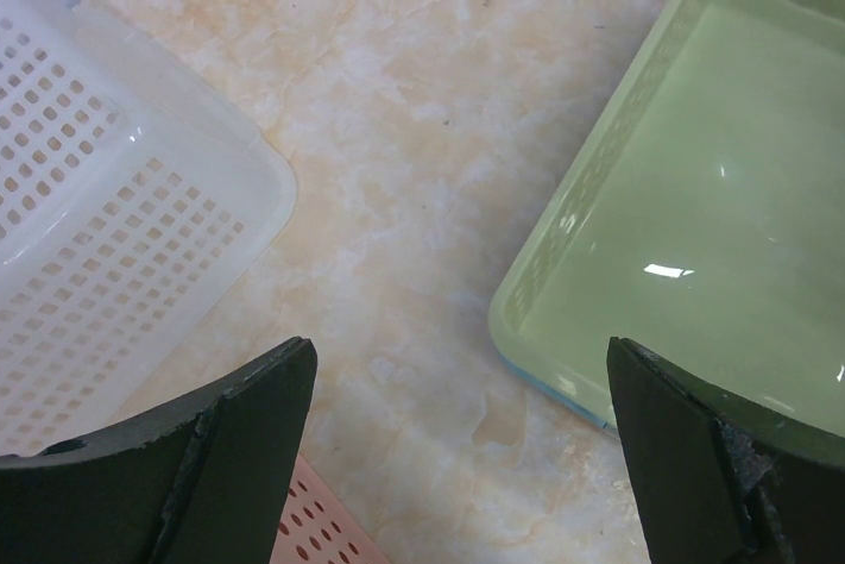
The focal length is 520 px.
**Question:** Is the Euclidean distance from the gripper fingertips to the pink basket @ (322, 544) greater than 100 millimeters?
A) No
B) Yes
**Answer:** B

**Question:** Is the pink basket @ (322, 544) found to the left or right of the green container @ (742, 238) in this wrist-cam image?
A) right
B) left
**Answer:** B

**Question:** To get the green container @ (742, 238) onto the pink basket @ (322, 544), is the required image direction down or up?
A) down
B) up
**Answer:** A

